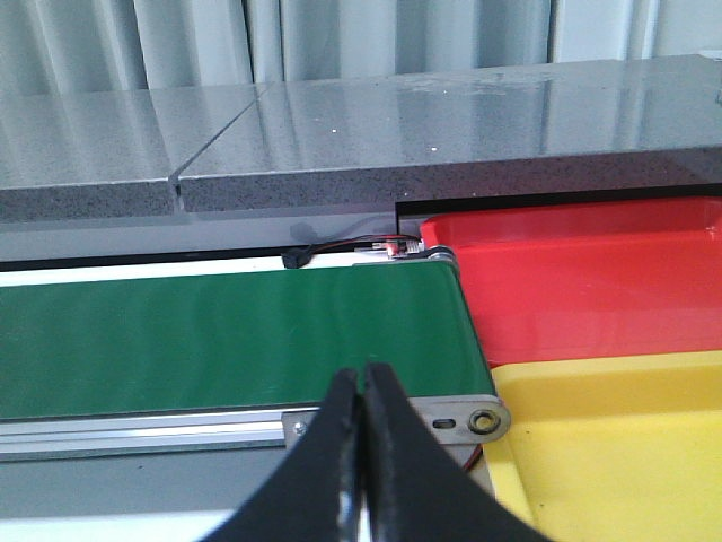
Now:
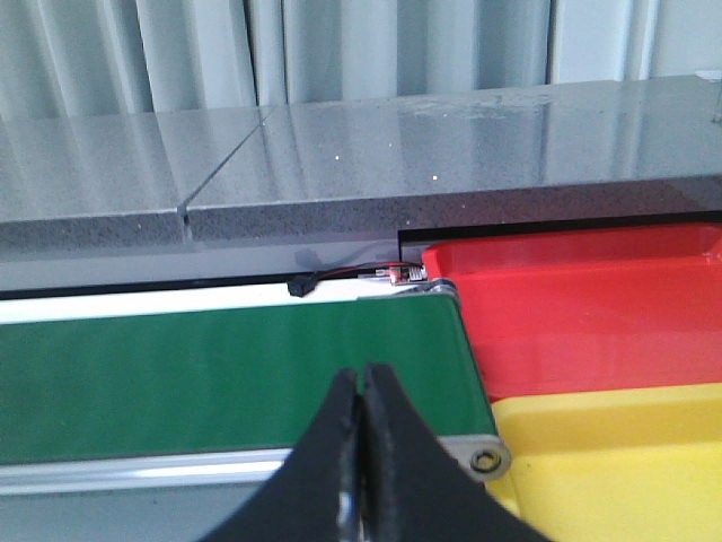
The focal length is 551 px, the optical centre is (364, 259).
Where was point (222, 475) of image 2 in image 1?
[212, 437]
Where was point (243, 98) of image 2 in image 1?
[239, 77]
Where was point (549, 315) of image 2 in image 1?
[550, 287]
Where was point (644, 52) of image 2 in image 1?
[647, 31]
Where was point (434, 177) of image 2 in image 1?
[433, 149]
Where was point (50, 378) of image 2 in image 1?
[34, 341]
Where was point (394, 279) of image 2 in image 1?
[391, 252]
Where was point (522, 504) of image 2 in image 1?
[522, 469]
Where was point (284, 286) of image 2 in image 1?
[279, 258]
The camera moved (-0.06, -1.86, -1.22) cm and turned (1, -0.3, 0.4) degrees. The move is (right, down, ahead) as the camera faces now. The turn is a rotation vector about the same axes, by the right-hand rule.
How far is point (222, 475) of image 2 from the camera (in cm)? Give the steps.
Same point in image 1: (212, 437)
Lens distortion: small
With the camera's turn undone = (212, 437) rotated by (-1, 0.3, -0.4) degrees = (216, 448)
Parallax in y = 448 - 475 = -27 px
Pixels from centre = 448 - 259 = 189 px
Depth = (focal length · move down - pixels from centre · move ahead) / parallax = (551 · (-1.86) - 189 · (-1.22)) / (-27) = (-1024.86 - (-230.58)) / (-27) = -794.28 / (-27) = 29.4 cm
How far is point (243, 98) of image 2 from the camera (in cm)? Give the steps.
Same point in image 1: (239, 77)
Lens distortion: small
With the camera's turn undone = (239, 77) rotated by (-1, 0.3, -0.4) degrees = (241, 89)
Parallax in y = 89 - 98 = -9 px, too small to triangulate
Depth ≈ 111.0 cm
